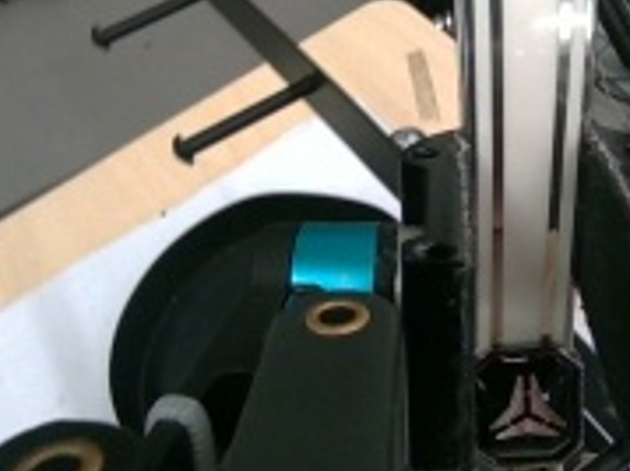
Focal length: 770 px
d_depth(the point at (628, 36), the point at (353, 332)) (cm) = 112.7
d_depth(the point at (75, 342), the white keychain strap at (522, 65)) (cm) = 33.9
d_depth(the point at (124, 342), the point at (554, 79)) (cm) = 30.0
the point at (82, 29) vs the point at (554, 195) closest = point at (554, 195)
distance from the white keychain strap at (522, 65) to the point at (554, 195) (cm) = 1.8
